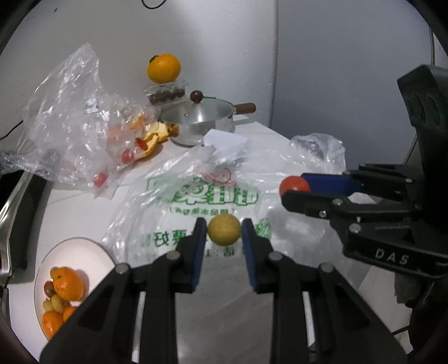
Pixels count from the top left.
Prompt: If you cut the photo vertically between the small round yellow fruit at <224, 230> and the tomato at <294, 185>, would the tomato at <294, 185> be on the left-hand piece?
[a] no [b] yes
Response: a

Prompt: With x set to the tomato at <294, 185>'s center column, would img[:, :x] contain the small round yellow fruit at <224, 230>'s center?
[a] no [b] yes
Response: b

